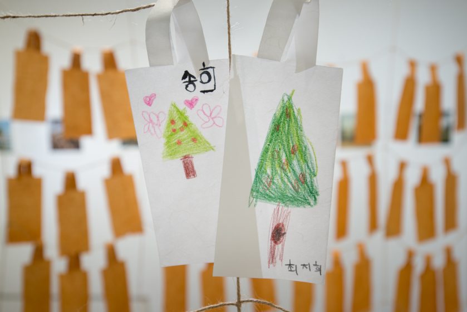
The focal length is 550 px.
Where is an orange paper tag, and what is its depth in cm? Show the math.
Location: (30, 80)
Endpoints: (28, 119), (33, 30)
Size in the image = √((33 − 28)² + (119 − 30)²) = 89 px
Actual size ≈ 19.0 cm
Depth = focal length × actual size / size in the image = 550 × 19.0 / 89 = 117.4 cm
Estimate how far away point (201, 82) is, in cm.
73.8
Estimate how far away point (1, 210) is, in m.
1.59
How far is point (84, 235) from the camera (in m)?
1.27
